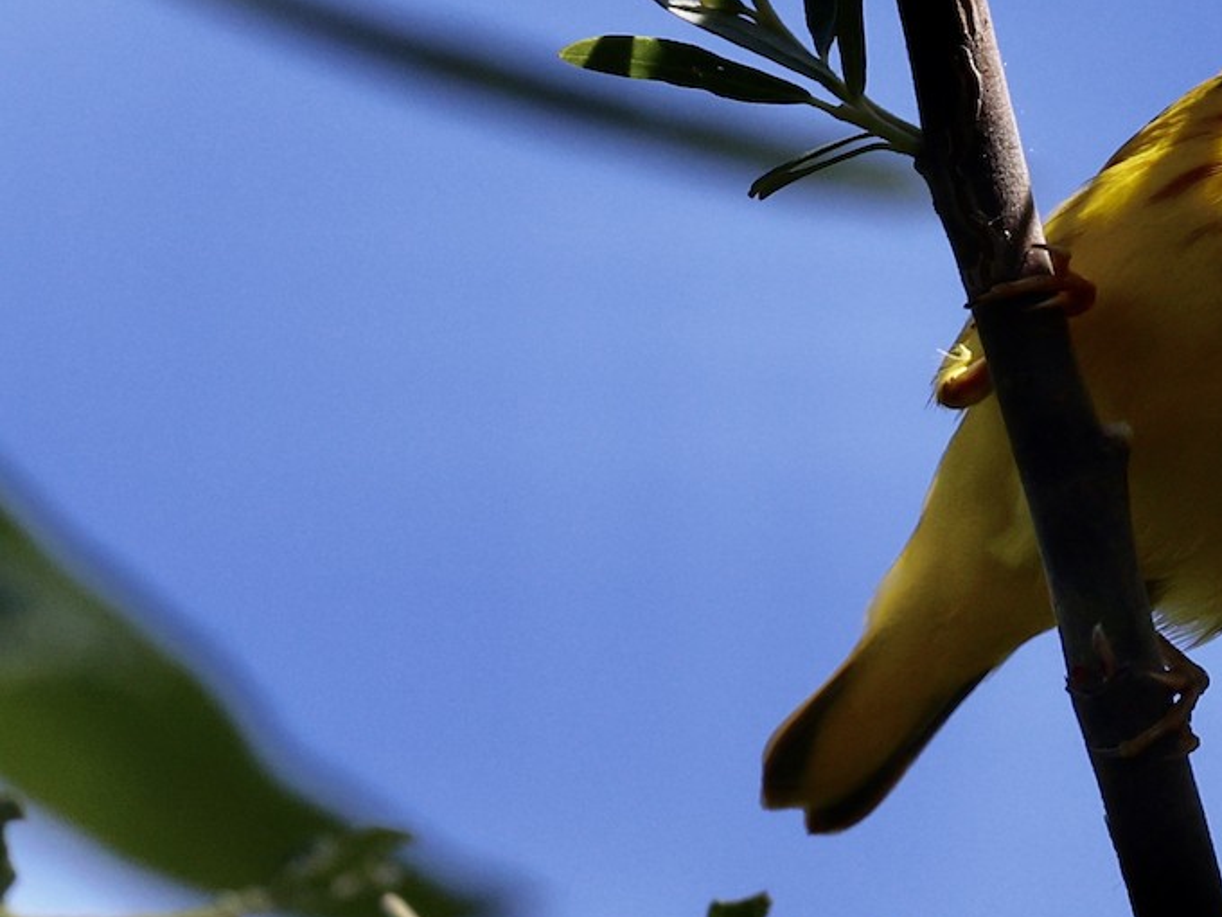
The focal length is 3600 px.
### Estimate how far pixel (x=76, y=705) lies from the dark silhouetted leaf seen at (x=681, y=67) in the physical scene. (Unit: centimeters) Just the number.
12.8

### Is pixel (x=908, y=169) or is pixel (x=1210, y=518) the farther one from the camera?
pixel (x=1210, y=518)

### In three-dimensional space, how far apart are pixel (x=1210, y=518) and pixel (x=958, y=31) in centimeters? Just the number.
20.0

